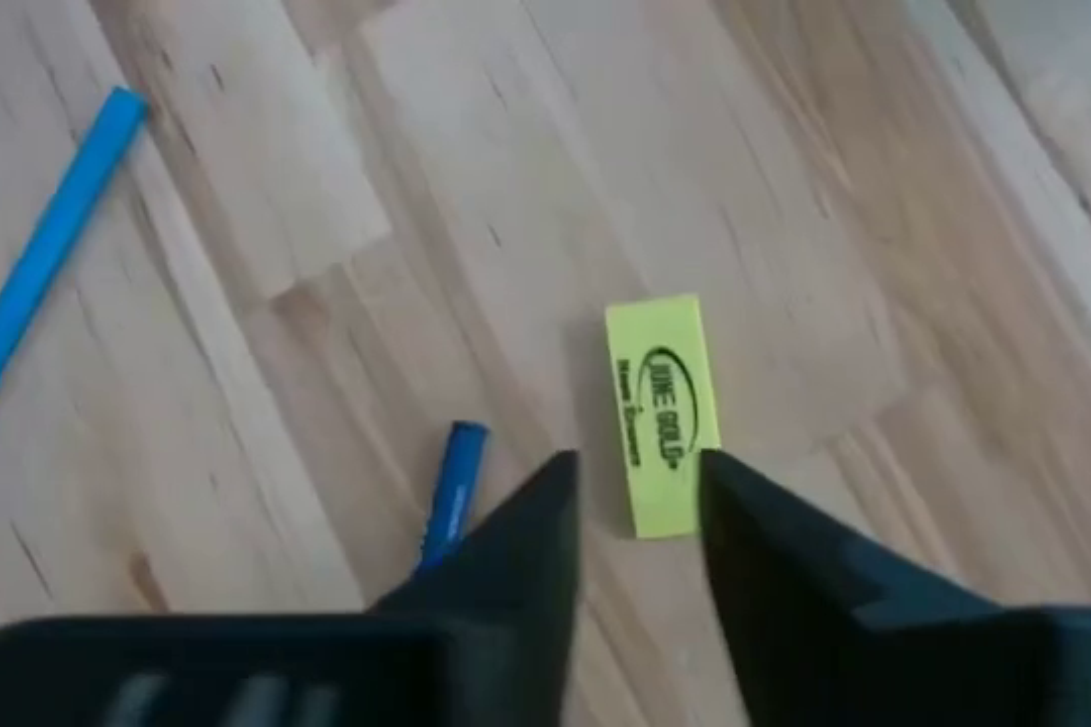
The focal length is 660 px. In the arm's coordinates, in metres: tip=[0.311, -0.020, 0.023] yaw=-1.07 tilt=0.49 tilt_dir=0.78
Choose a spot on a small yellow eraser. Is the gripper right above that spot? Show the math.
Small yellow eraser: at (657, 412)
Spot straight below the gripper: (653, 469)
Gap right in the image ~ 0.001 m
Gap up in the image ~ 0.012 m
Image right, in the arm's axes = (cos(yaw), sin(yaw)) = (cos(-1.07), sin(-1.07)) = (0.480, -0.877)
Image up, in the arm's axes = (-sin(yaw), cos(yaw)) = (0.877, 0.480)
Move = gap right * image right + gap up * image up = 0.001 * (0.480, -0.877) + 0.012 * (0.877, 0.480) = (0.011, 0.005) m
Target = tip + move = (0.311, -0.020) + (0.011, 0.005) = (0.322, -0.015) m
Length of the move = sqrt(0.011**2 + 0.005**2) = 0.012 m
Lined up (within 0.02 m)? 0.012 < 0.02, so yes
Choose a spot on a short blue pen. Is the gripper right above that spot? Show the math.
Short blue pen: at (455, 475)
Spot straight below the gripper: (653, 469)
Gap right in the image ~ -0.043 m
Gap up in the image ~ -0.002 m
Image right, in the arm's axes = (cos(yaw), sin(yaw)) = (cos(-1.07), sin(-1.07)) = (0.480, -0.877)
Image up, in the arm's axes = (-sin(yaw), cos(yaw)) = (0.877, 0.480)
Move = gap right * image right + gap up * image up = -0.043 * (0.480, -0.877) + (-0.002) * (0.877, 0.480) = (-0.022, 0.037) m
Target = tip + move = (0.311, -0.020) + (-0.022, 0.037) = (0.289, 0.017) m
Length of the move = sqrt((-0.022)**2 + 0.037**2) = 0.043 m
Lined up (within 0.02 m)? 0.043 >= 0.02, so no
